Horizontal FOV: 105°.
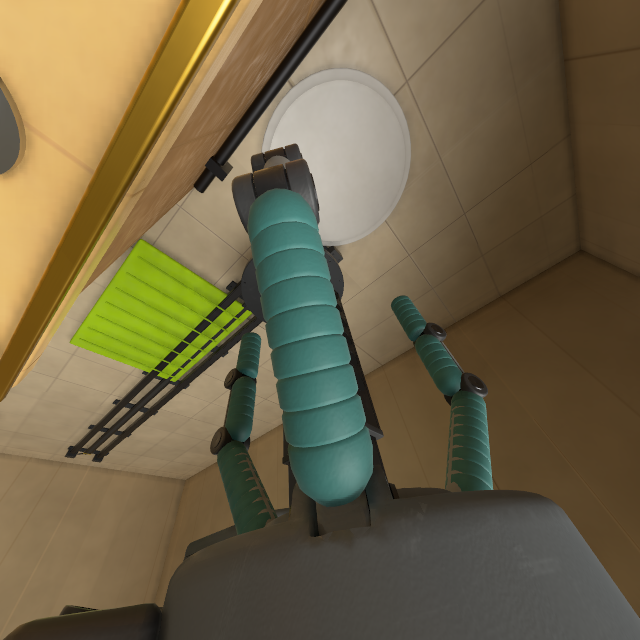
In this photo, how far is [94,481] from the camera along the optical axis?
235.9cm

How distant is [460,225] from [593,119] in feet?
1.66

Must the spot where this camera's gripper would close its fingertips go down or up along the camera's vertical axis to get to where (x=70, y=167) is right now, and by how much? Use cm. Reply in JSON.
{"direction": "up", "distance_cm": 8.0}

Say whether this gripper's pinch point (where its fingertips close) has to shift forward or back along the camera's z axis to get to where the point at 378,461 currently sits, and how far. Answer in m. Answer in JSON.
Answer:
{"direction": "forward", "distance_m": 0.374}

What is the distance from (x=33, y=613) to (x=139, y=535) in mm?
694

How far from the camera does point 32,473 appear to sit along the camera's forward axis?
2.11 meters

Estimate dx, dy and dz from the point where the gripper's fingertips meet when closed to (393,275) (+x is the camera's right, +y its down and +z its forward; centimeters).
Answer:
(41.1, -22.1, 116.6)

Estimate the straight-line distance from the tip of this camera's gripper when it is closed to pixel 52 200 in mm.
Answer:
204

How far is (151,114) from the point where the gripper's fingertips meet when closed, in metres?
0.14

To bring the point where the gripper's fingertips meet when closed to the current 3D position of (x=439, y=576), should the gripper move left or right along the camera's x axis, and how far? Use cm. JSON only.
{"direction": "right", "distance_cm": 1.9}

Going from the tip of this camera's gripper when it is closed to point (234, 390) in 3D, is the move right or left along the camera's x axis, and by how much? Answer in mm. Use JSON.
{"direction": "left", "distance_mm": 52}

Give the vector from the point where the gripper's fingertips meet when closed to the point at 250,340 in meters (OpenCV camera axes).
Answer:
(-0.050, 0.042, 0.014)

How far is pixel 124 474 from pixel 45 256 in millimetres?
3417

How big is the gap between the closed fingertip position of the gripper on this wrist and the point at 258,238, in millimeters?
126

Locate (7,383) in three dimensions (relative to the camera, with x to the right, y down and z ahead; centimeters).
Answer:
(-35.5, 7.2, 27.5)

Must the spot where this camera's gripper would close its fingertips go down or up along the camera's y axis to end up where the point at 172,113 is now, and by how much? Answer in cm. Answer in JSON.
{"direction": "up", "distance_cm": 10.2}

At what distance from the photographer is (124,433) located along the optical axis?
78.88 inches

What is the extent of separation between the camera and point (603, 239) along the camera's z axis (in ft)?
3.92

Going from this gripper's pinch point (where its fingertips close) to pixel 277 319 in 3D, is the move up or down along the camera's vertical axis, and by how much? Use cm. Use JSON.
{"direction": "down", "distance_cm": 2.6}

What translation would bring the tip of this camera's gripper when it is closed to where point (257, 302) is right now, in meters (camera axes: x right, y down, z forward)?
(-0.266, -0.050, 0.871)
